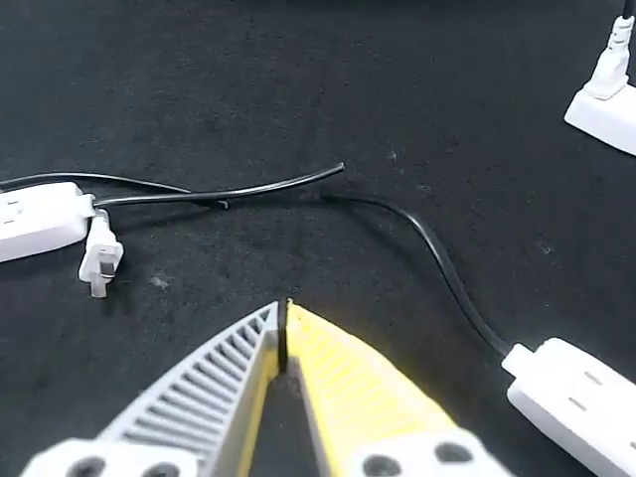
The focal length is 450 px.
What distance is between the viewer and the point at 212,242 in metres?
0.23

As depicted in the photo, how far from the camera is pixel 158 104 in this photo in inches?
11.40

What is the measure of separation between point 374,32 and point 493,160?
13.9 cm

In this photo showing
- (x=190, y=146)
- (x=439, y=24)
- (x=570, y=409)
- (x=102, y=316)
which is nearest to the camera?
(x=570, y=409)

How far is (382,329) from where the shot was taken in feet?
0.65

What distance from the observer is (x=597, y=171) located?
242 millimetres

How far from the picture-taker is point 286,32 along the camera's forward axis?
0.33 m

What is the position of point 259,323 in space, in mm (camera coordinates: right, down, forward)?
(-12, 23, 116)

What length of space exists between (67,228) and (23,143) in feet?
0.30

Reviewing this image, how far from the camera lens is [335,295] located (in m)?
0.21

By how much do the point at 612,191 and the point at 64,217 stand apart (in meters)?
0.28

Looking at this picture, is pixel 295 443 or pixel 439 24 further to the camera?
pixel 439 24

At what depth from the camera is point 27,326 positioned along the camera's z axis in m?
0.21

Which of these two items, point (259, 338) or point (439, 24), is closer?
point (259, 338)

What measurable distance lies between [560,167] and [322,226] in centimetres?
13.4

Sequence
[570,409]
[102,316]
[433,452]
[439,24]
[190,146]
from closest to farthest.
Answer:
[433,452], [570,409], [102,316], [190,146], [439,24]

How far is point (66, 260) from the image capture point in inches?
8.85

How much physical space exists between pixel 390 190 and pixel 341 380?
0.16 meters

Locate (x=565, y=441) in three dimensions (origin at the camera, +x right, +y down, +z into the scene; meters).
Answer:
(0.093, 0.075, 0.162)

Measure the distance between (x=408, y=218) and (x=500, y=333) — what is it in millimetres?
63

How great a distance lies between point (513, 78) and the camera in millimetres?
289

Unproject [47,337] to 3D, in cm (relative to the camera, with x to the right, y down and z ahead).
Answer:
(-11.6, 4.6, 20.3)
